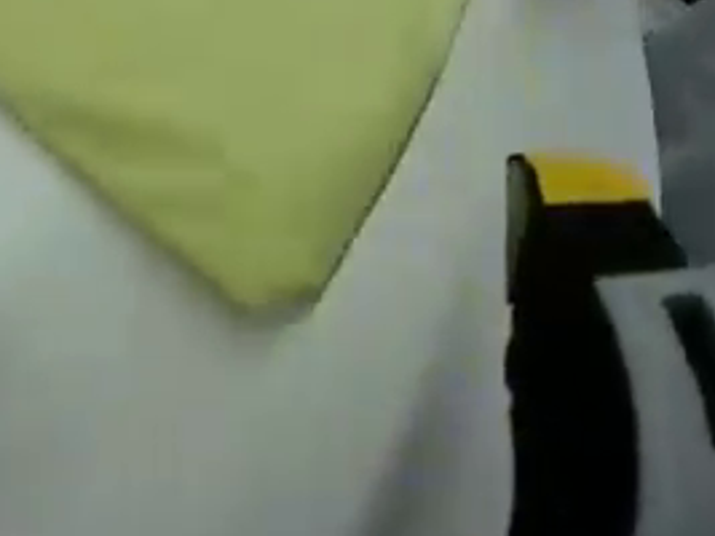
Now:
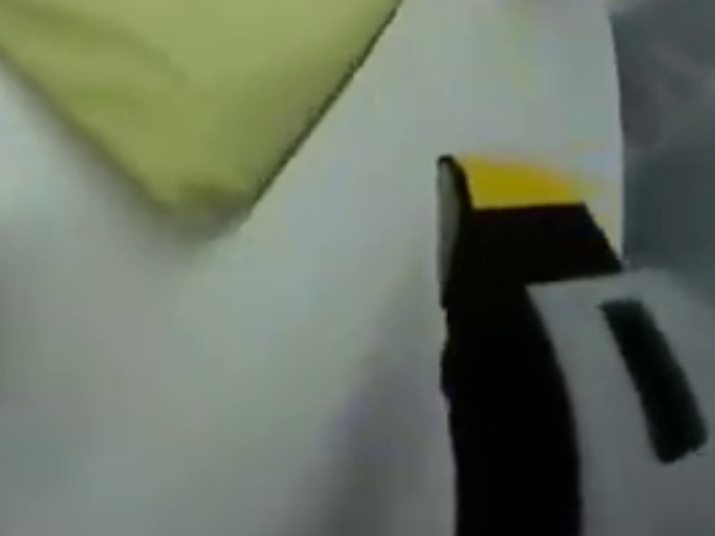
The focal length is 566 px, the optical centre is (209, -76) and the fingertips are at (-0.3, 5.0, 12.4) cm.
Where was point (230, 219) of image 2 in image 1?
[303, 308]
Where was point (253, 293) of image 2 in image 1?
[326, 373]
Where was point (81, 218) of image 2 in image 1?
[154, 317]
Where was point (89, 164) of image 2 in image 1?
[164, 269]
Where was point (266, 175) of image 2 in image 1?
[334, 260]
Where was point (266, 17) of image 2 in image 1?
[323, 93]
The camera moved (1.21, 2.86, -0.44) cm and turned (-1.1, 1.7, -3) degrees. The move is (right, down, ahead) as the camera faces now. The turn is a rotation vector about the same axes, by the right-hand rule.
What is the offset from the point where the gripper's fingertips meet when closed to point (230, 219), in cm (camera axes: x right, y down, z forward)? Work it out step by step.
Same point in image 1: (303, 308)
Lens distortion: too large to triangulate
Depth ≈ 14.8 cm
Right of the camera ≈ 0.6 cm
Down from the camera ≈ 8.6 cm
From the fingertips = (right, down, depth) - fingertips = (0.6, 8.6, 14.8) - (-0.3, 5.0, 12.4) = (0.9, 3.6, 2.4) cm
Is that point where the fingertips would close? no
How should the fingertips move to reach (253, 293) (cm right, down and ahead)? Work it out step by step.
Same point in image 1: (326, 373)
Lens distortion: too large to triangulate
Depth ≈ 13.0 cm
Right of the camera ≈ 1.2 cm
Down from the camera ≈ 10.0 cm
From the fingertips = (right, down, depth) - fingertips = (1.2, 10.0, 13.0) - (-0.3, 5.0, 12.4) = (1.5, 5.0, 0.6) cm
Is that point where the fingertips would close? no
